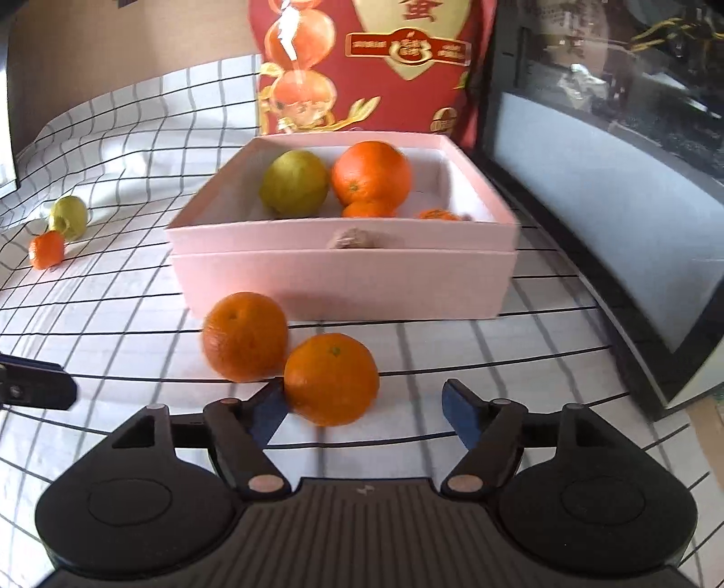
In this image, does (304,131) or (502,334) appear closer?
(502,334)

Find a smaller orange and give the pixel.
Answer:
(331, 379)

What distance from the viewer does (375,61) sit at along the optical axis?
262 millimetres

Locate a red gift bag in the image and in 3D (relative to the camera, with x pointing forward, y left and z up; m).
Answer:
[362,68], at (0.268, 0.003, 0.227)

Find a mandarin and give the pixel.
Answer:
[46,250]

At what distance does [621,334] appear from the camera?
162 mm

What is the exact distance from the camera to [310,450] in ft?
0.46

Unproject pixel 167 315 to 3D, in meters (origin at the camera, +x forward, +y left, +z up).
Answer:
(0.204, 0.137, -0.008)

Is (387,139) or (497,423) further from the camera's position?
(387,139)

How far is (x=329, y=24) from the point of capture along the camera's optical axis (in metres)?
0.24

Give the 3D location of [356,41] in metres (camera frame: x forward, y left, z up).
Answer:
(0.251, 0.008, 0.251)

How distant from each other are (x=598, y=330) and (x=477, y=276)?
4.26 inches

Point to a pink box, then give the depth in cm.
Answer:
[344, 281], 18.3 cm

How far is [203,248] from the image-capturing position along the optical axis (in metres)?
0.17

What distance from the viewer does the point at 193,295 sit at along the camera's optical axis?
0.613ft

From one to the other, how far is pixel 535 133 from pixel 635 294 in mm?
179

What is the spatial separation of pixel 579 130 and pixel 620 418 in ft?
0.66

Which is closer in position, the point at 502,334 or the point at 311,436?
the point at 311,436

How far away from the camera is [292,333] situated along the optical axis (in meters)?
0.20

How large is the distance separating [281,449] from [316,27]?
35.5cm

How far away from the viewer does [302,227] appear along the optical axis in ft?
0.53
